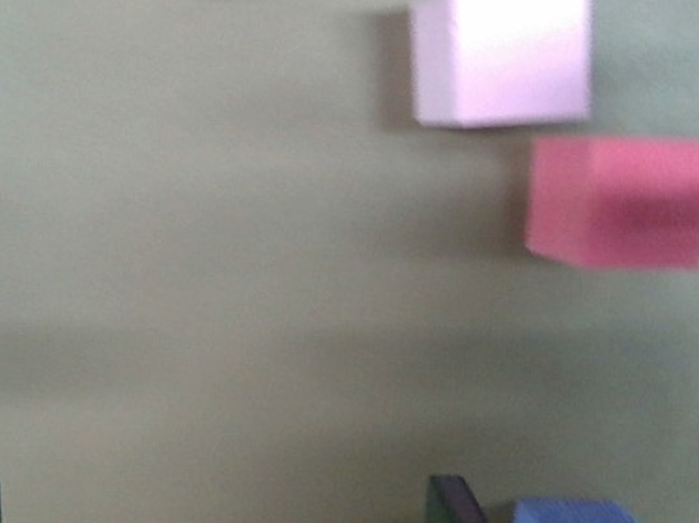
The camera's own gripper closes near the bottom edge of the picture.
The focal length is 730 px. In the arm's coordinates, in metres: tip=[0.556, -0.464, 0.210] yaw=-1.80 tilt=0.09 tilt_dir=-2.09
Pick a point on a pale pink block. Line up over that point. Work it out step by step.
Pale pink block: pixel (501, 43)
Going straight down, the gripper lands at: (205, 311)
Gap right in the picture ≈ 0.130 m
Gap up in the picture ≈ 0.126 m
Picture right, in the arm's axes = (cos(yaw), sin(yaw)) = (cos(-1.80), sin(-1.80)) = (-0.227, -0.974)
Picture up, in the arm's axes = (-sin(yaw), cos(yaw)) = (0.974, -0.227)
Move = gap right × picture right + gap up × picture up = 0.130 × (-0.227, -0.974) + 0.126 × (0.974, -0.227) = (0.093, -0.155) m
Target = tip + move = (0.556, -0.464) + (0.093, -0.155) = (0.649, -0.619) m
Distance to move = √(0.093² + (-0.155)²) = 0.181 m
Lined up before the move (within 0.02 m)? 0.181 ≥ 0.02, so no
